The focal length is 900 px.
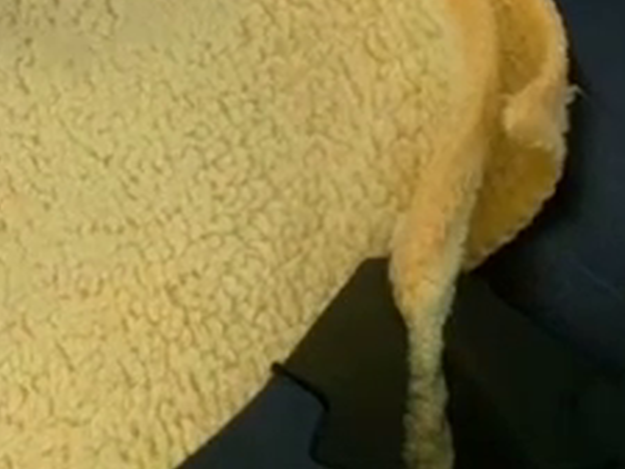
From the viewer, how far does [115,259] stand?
0.117m

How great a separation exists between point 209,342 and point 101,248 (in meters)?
0.020

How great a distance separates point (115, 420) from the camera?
0.374 ft

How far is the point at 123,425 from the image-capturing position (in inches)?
4.47

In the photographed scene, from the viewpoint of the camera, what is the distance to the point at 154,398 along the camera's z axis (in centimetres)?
11.3

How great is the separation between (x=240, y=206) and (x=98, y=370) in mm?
28

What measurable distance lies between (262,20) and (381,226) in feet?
0.103

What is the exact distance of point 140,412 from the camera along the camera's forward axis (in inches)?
4.45

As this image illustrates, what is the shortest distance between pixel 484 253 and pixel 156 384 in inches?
1.70

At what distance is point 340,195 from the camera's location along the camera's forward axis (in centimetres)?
10.7

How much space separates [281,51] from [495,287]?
0.039m

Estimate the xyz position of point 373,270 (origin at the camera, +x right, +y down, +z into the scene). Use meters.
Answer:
(0.007, 0.004, 0.100)

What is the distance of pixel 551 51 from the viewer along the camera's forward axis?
101 mm

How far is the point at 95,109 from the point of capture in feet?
0.397

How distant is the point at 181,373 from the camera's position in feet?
0.366

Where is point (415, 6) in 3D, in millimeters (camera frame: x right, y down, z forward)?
(12, -28, 107)

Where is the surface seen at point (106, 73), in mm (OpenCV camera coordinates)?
(-28, -22, 121)

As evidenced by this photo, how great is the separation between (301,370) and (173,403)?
41 millimetres
